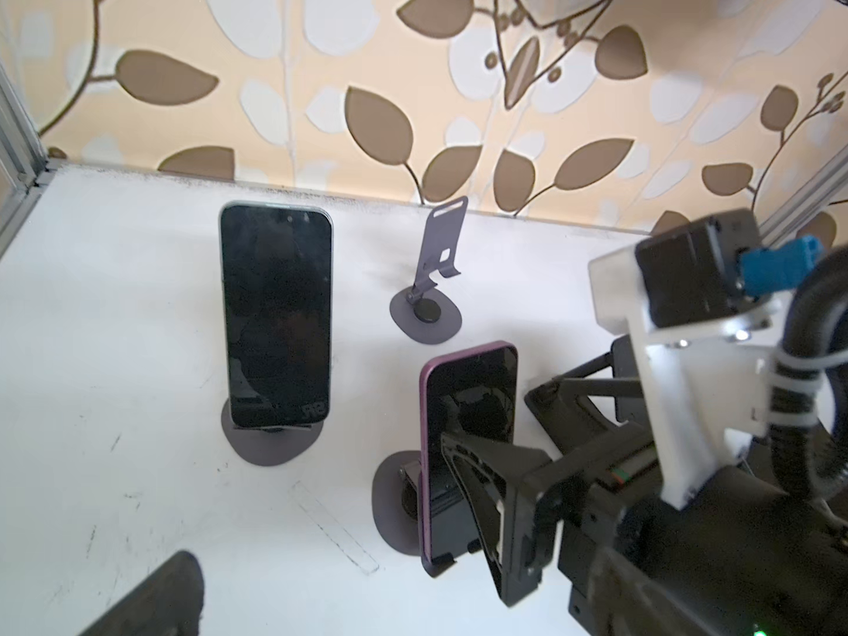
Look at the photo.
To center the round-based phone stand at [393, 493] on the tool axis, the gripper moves 0.1 cm to the left and 16.4 cm down.
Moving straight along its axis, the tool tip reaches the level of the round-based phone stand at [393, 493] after 18.6 cm.
